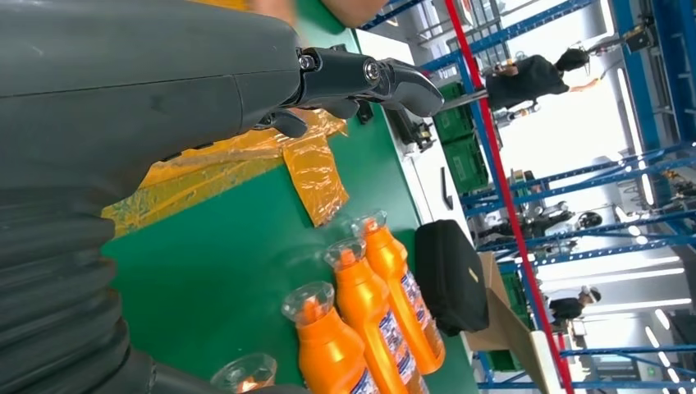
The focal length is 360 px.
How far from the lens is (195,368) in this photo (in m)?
0.273
